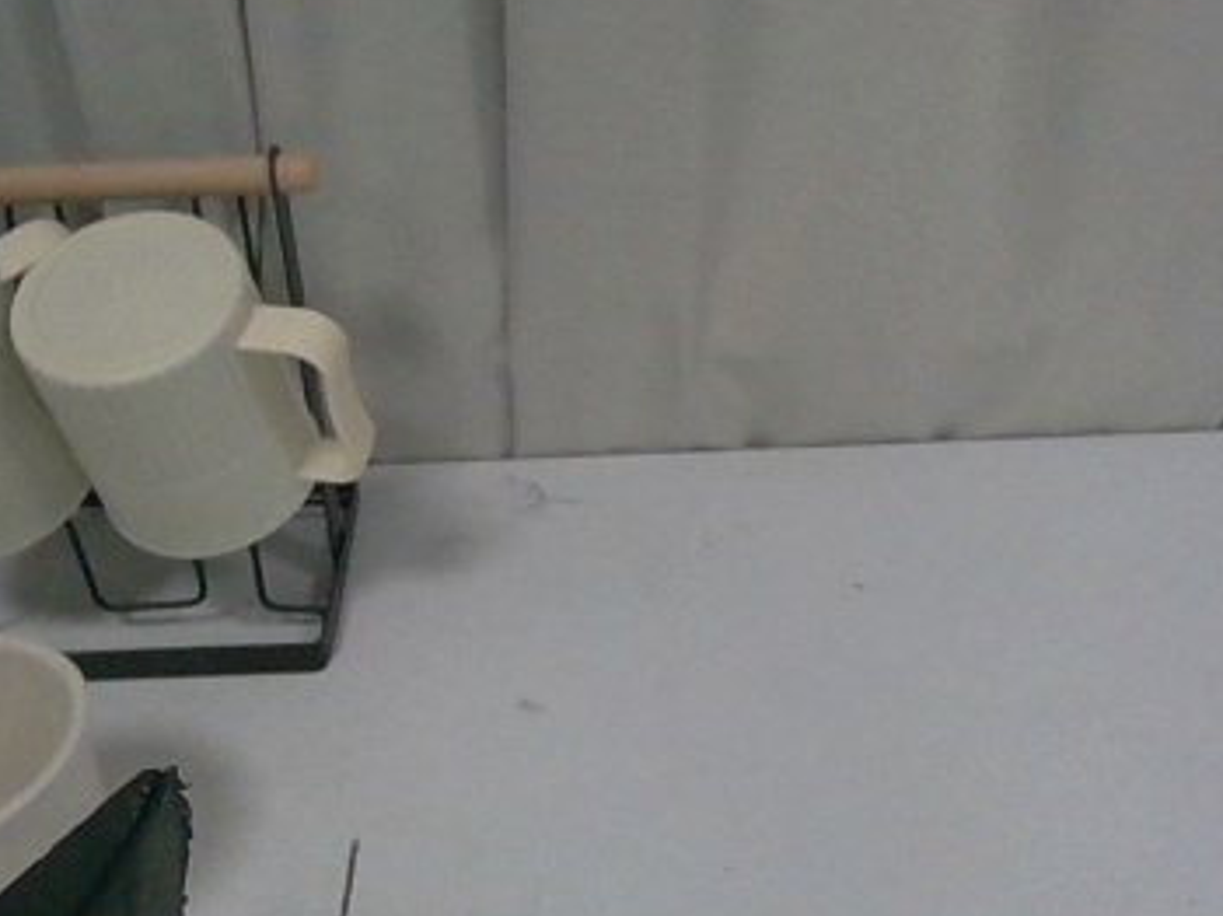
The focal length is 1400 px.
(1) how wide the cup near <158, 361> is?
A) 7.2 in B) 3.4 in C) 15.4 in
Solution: B
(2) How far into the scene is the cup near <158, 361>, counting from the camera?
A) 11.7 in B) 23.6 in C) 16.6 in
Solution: C
